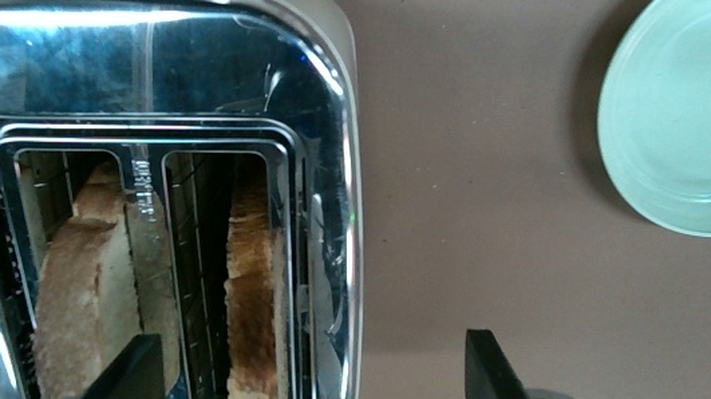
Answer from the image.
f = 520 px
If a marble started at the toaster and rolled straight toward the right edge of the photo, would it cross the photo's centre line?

yes

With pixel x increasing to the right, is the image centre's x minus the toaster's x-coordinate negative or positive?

positive

